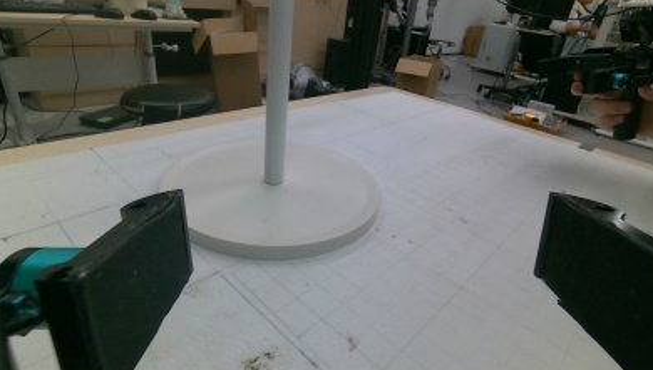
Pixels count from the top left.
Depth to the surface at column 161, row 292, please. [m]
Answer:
0.073 m
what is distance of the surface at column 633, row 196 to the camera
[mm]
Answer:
454 mm
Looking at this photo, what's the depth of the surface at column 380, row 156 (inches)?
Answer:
18.7 in
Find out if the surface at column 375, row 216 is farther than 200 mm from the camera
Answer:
yes
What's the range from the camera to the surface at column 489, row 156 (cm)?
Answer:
52.3 cm
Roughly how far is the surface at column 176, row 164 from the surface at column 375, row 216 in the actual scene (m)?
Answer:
0.206 m
